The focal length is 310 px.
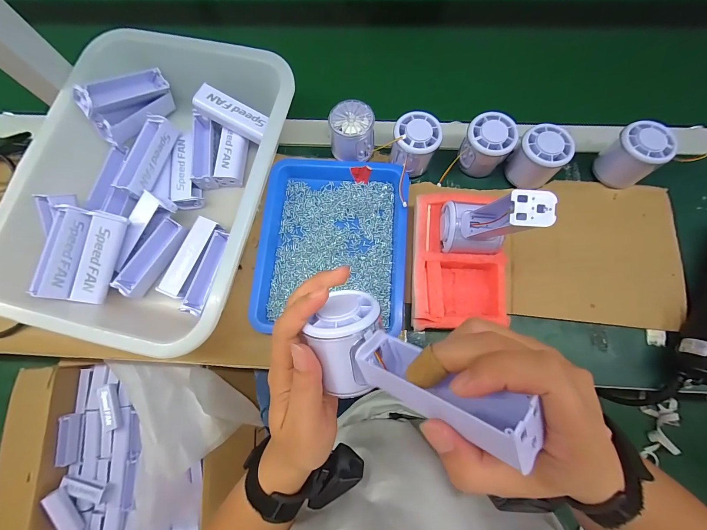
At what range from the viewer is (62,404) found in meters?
0.706

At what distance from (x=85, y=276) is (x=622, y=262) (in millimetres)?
600

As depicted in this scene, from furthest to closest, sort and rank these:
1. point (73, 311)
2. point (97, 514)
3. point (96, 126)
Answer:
point (97, 514), point (96, 126), point (73, 311)

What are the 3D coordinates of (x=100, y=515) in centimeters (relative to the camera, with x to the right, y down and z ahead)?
(-55.7, 54.9, 68.0)

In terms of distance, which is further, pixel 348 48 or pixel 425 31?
pixel 348 48

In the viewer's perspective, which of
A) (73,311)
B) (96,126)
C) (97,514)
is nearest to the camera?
(73,311)

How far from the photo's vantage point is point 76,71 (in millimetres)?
359

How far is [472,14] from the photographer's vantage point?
61.8cm

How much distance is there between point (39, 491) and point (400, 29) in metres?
1.285

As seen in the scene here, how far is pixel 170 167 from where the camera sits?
398mm

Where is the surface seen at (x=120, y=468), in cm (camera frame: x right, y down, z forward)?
(-53.0, 46.2, 70.3)

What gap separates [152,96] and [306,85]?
578 mm

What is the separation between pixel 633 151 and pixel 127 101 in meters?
0.585

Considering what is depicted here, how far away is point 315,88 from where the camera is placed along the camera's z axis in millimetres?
885

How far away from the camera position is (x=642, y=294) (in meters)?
0.349

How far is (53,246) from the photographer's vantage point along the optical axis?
33.4cm

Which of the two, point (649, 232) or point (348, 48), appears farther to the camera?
point (348, 48)

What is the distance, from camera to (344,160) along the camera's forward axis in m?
0.409

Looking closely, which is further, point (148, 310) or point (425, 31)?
point (425, 31)

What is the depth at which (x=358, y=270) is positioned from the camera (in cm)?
37.9

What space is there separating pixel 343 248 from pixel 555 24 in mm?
541

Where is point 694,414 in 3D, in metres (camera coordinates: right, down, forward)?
(1.097, 0.480, 0.998)

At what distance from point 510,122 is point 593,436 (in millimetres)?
337
